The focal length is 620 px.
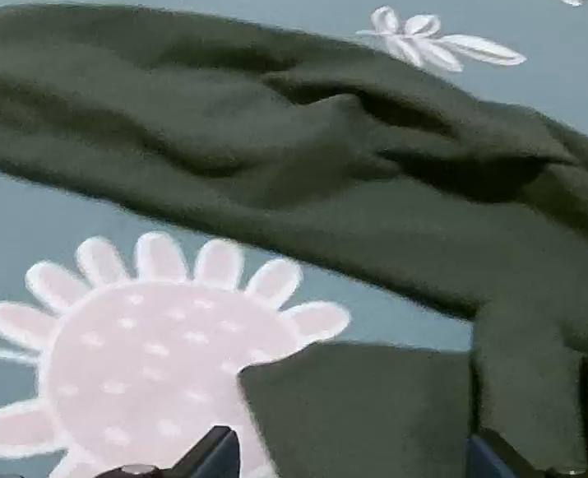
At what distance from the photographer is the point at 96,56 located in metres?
0.319

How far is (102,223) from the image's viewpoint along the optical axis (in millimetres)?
252

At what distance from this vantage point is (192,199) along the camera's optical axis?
0.864ft

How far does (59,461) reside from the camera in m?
0.182

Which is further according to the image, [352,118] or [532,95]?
[532,95]

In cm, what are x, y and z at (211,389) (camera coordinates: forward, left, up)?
(21.1, 3.0, -5.2)

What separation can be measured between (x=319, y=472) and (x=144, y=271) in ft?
0.346

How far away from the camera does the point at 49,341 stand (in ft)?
0.691

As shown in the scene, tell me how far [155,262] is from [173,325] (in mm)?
31

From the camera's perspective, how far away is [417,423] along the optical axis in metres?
0.204

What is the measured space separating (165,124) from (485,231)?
0.527ft

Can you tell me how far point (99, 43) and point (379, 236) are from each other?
195mm

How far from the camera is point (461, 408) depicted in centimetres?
21.3

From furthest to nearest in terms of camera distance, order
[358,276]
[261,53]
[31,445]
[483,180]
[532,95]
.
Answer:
[532,95] → [261,53] → [483,180] → [358,276] → [31,445]

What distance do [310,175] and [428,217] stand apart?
5.8 centimetres

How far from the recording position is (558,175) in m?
0.283

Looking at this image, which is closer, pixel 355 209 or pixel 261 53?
pixel 355 209

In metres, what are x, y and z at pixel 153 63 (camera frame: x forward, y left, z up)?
(0.325, 0.079, 0.097)

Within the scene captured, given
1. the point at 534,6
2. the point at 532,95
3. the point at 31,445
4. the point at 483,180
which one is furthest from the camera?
the point at 534,6

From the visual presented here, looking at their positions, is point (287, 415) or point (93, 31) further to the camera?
point (93, 31)

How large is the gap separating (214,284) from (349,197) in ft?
0.264

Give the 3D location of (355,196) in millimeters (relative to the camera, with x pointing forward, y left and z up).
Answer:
(285, -28, 20)

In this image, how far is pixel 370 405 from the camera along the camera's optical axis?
0.204 m
